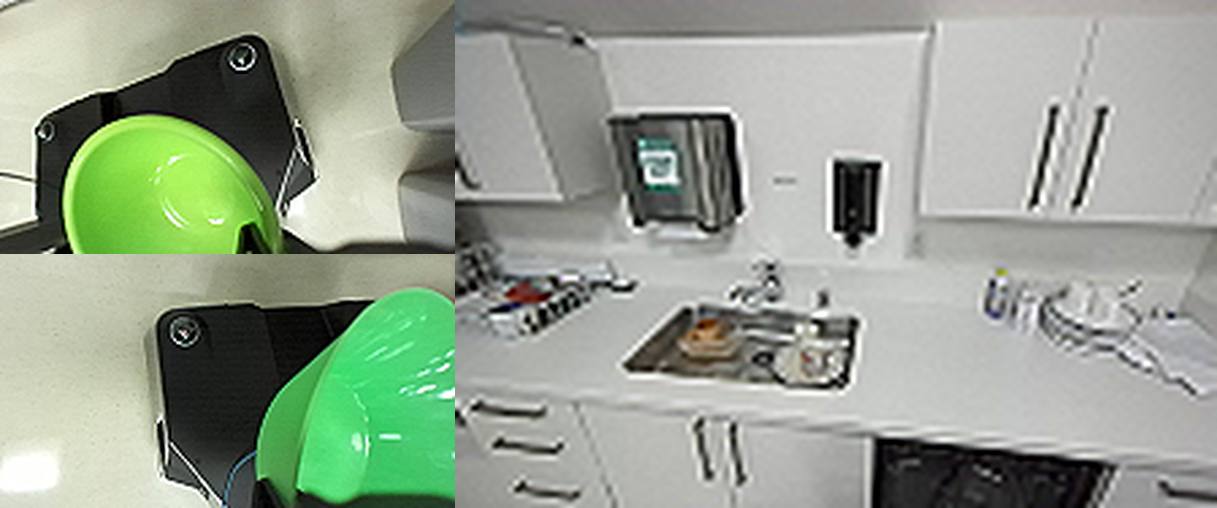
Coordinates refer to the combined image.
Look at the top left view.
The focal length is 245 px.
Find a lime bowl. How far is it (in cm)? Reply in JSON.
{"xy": [169, 190], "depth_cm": 16.7}
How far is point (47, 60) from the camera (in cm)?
104.5
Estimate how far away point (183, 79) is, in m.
0.517
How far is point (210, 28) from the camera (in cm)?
81.3
